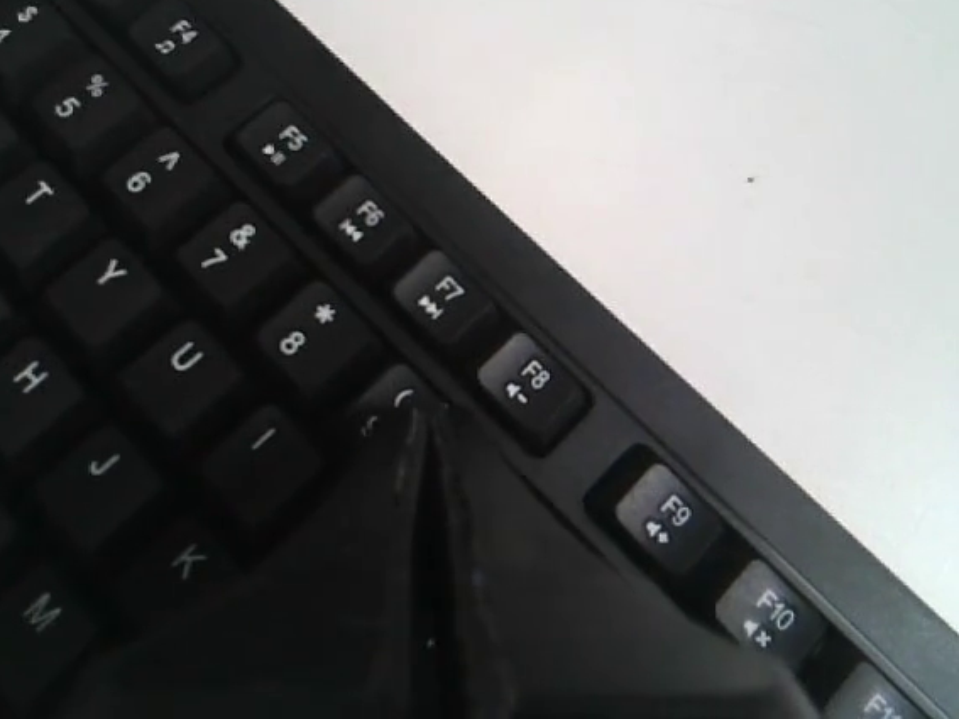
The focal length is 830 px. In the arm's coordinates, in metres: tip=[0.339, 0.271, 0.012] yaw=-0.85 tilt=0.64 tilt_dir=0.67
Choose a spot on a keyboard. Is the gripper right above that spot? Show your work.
Keyboard: pixel (175, 261)
Where the gripper would land: (424, 514)
Offset right in the picture ≈ -0.041 m
Offset up in the picture ≈ 0.038 m
Picture right, in the arm's axes = (cos(yaw), sin(yaw)) = (cos(-0.85), sin(-0.85)) = (0.660, -0.751)
Picture up, in the arm's axes = (-sin(yaw), cos(yaw)) = (0.751, 0.660)
Move = offset right × picture right + offset up × picture up = -0.041 × (0.660, -0.751) + 0.038 × (0.751, 0.660) = (0.001, 0.056) m
Goal = tip + move = (0.339, 0.271) + (0.001, 0.056) = (0.340, 0.327) m
Length of the move = √(0.001² + 0.056²) = 0.056 m
Lined up (within 0.02 m)? 0.056 ≥ 0.02, so no
